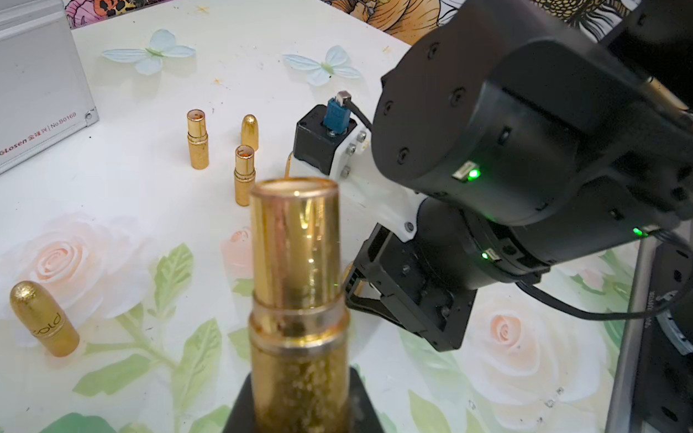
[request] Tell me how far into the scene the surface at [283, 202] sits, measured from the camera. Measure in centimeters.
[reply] The camera is 6.1 centimeters from the surface at [283, 202].
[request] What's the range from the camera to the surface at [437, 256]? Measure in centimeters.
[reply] It's 21.8 centimeters away.
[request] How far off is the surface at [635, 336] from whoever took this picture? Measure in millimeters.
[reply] Close to 363 millimeters.
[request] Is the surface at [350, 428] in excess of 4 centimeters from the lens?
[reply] Yep.
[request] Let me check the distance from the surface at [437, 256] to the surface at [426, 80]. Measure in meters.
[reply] roughly 0.110 meters
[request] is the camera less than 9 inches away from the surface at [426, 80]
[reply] Yep.
